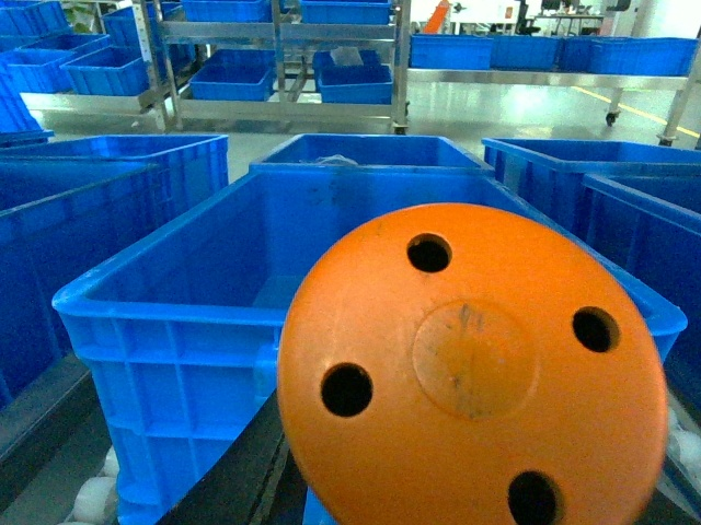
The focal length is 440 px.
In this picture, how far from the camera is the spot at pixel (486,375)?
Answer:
67 mm
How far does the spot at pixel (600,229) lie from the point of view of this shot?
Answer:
575 mm
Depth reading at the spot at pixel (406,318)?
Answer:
72 mm
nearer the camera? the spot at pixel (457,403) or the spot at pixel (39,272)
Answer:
the spot at pixel (457,403)
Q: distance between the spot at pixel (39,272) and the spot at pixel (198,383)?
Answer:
283 mm
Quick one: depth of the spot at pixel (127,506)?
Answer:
269 mm
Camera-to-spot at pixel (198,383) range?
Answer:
229 mm
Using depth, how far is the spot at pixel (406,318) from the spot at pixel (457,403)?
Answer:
15 mm
